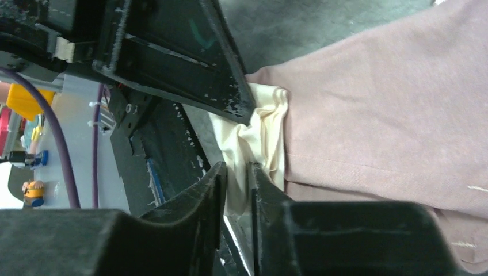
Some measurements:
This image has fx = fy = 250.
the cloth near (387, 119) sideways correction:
right: 2.7 inches
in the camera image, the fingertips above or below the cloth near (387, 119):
below
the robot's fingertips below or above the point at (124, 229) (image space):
above
